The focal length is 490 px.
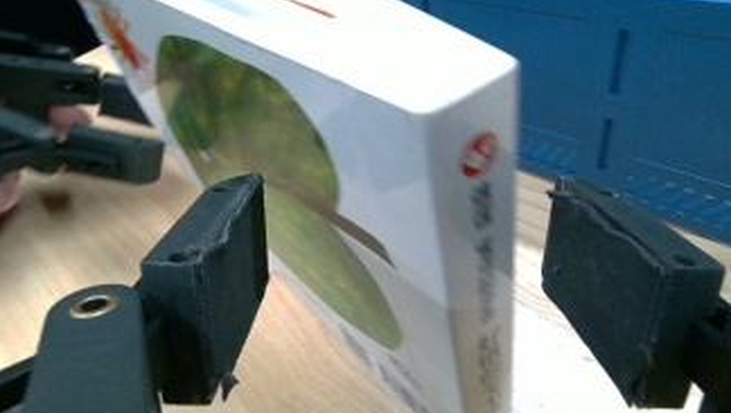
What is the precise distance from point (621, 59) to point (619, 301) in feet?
0.38

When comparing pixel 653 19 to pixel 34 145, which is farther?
pixel 34 145

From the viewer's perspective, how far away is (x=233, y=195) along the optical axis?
8.8 centimetres

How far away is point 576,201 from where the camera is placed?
87mm

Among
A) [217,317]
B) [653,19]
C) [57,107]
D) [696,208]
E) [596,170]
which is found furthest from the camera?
[57,107]

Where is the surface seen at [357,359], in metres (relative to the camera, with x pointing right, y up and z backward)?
(-0.003, -0.054, -0.174)

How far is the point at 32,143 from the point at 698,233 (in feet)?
0.89

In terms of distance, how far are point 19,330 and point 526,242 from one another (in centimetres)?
22.7

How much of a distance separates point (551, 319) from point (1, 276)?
10.41 inches

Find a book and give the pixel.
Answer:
(362, 127)

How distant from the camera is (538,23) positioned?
0.18 meters

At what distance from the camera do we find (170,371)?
0.07 metres

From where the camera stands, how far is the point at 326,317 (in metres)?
0.18

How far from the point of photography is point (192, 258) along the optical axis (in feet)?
0.23

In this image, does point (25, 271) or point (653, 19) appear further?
point (25, 271)

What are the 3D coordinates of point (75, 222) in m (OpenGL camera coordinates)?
(-0.161, -0.009, -0.272)

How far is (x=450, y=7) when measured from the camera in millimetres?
200

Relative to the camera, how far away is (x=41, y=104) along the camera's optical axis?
25.6cm
